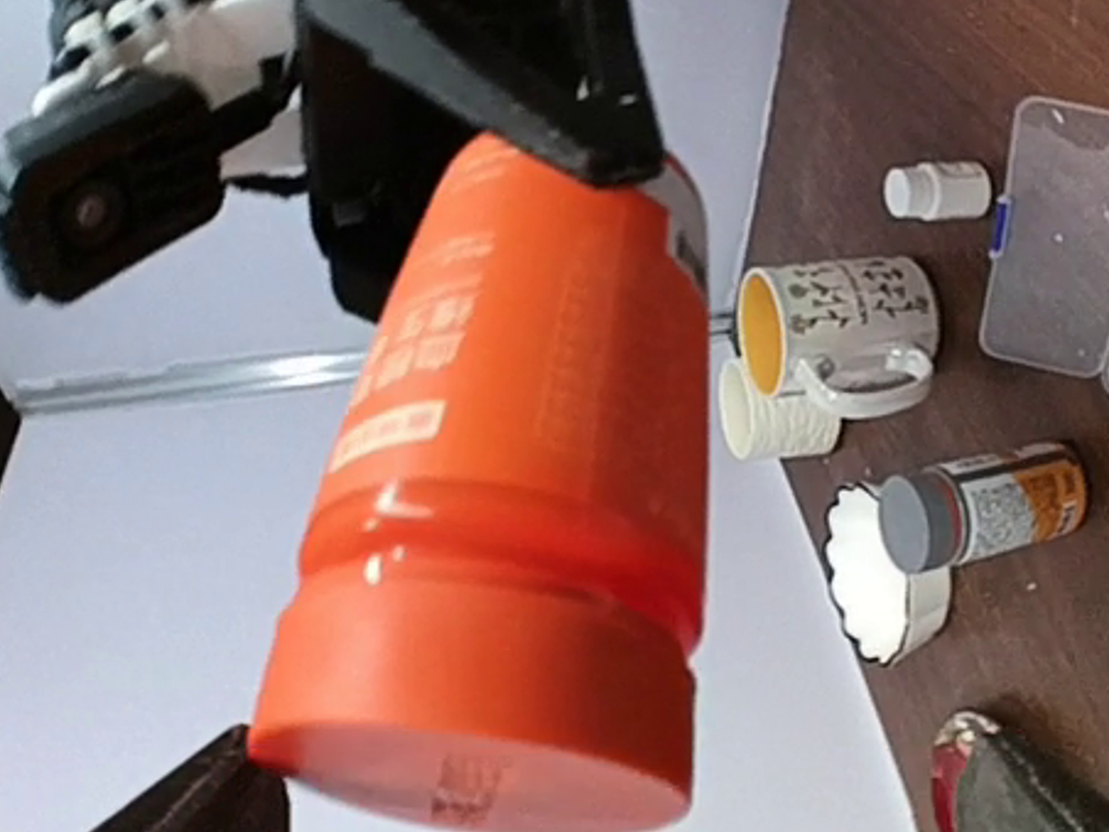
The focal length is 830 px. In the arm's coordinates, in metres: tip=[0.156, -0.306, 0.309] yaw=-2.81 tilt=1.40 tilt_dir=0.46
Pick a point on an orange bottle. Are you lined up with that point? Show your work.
Orange bottle: pixel (491, 619)
Going straight down, the gripper lands at: (626, 789)
Error right in the image: about -0.004 m
Error up in the image: about 0.032 m
Image right, in the arm's axes = (cos(yaw), sin(yaw)) = (cos(-2.81), sin(-2.81)) = (-0.946, -0.326)
Image up, in the arm's axes = (-sin(yaw), cos(yaw)) = (0.326, -0.946)
Move = error right * image right + error up * image up = -0.004 * (-0.946, -0.326) + 0.032 * (0.326, -0.946) = (0.014, -0.029) m
New position = tip + move = (0.156, -0.306) + (0.014, -0.029) = (0.170, -0.335) m
Distance to move = sqrt(0.014^2 + (-0.029)^2) = 0.032 m
Lined up (within 0.02 m)? 0.032 >= 0.02, so no
